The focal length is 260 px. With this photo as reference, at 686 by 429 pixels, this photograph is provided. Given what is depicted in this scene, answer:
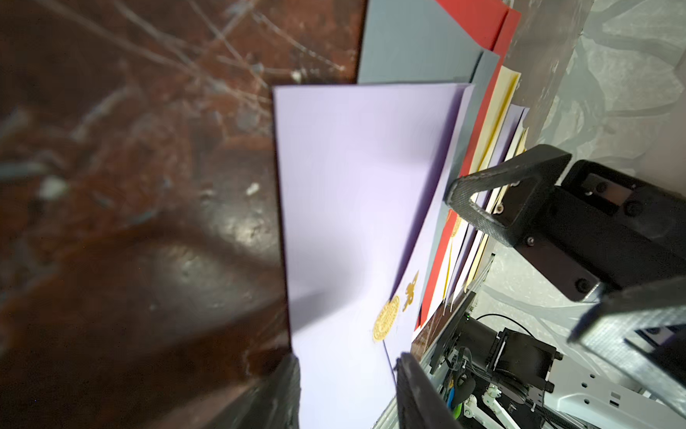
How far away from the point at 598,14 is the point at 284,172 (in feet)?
2.63

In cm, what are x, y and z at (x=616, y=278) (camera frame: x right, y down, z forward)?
(14.9, 3.3, 13.8)

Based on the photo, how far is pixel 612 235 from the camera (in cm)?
14.1

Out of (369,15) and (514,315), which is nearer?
(369,15)

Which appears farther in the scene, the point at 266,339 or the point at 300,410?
the point at 300,410

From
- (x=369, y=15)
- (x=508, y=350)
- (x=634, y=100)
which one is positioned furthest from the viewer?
(x=634, y=100)

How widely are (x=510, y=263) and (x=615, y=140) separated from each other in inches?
13.14

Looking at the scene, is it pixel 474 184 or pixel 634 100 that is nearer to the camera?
pixel 474 184

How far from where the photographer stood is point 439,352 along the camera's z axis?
39.8 centimetres

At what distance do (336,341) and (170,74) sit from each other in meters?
0.11

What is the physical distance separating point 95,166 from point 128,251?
14mm

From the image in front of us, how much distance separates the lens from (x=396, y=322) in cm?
17.4

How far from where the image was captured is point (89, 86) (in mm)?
36

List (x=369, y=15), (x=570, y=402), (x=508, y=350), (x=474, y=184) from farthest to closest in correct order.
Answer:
1. (x=508, y=350)
2. (x=570, y=402)
3. (x=474, y=184)
4. (x=369, y=15)

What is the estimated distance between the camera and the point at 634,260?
0.13 meters

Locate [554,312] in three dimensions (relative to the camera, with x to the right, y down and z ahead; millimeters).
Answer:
(535, 233, 643)

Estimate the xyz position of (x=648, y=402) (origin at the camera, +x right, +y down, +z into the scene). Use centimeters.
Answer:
(37.7, 21.7, 30.9)

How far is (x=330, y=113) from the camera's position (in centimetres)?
6.9

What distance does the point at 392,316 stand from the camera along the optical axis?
16.2 centimetres

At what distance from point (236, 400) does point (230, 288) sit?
4.1 cm

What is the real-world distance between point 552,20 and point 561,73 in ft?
0.92

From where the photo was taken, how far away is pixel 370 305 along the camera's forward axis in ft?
0.43

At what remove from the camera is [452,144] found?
0.14 meters
